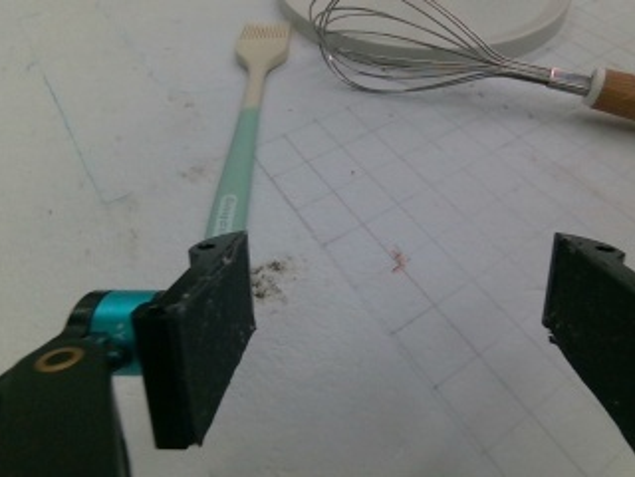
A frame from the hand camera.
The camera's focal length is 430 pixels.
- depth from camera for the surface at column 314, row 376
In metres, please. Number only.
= 0.148
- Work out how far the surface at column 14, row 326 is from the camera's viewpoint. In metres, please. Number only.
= 0.170
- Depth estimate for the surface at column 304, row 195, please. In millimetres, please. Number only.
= 198
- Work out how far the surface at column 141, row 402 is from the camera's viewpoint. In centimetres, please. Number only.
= 13.9
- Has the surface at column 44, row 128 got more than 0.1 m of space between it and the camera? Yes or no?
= yes
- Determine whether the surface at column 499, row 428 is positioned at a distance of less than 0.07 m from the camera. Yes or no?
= no
